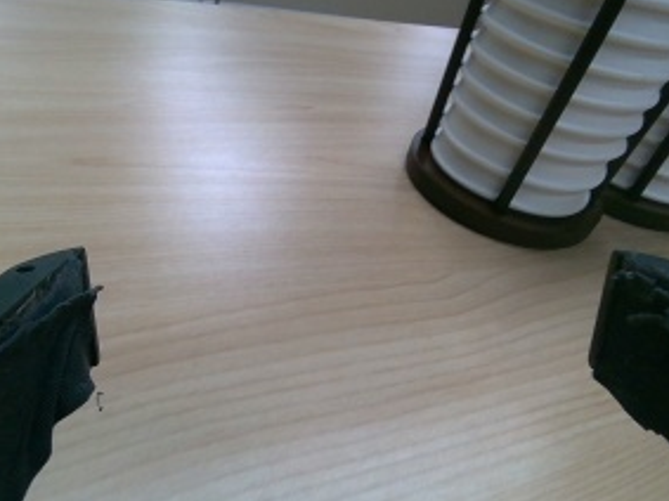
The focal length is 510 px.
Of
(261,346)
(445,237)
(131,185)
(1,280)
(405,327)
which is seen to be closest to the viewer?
(1,280)

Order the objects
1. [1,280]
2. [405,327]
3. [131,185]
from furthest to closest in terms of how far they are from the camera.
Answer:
[131,185] > [405,327] > [1,280]

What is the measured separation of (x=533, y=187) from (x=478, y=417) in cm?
12.0

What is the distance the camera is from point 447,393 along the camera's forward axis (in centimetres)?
18.0

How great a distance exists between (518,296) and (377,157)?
0.11 metres

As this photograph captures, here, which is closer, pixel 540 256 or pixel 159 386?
pixel 159 386

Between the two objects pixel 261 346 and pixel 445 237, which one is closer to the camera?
pixel 261 346

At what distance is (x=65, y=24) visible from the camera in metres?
0.34

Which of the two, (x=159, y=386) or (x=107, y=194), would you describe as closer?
(x=159, y=386)

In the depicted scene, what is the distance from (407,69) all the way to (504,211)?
0.21 metres

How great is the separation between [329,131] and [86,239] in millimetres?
163

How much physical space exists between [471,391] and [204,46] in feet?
0.99

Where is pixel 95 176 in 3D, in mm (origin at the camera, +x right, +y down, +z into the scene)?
(-107, -34, 223)

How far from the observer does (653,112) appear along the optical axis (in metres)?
0.26

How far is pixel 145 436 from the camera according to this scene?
0.462 feet

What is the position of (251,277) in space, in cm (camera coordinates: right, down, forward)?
(-3.3, 1.1, 20.0)

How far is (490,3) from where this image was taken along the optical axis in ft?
0.78

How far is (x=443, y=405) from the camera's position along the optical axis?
0.18m

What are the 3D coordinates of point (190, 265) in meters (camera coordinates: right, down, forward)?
(-0.056, 0.006, 0.196)

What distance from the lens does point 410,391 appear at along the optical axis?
17.7cm

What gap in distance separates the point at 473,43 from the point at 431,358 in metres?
0.15

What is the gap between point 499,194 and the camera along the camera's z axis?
0.25 m

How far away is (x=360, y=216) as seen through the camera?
24.9 cm
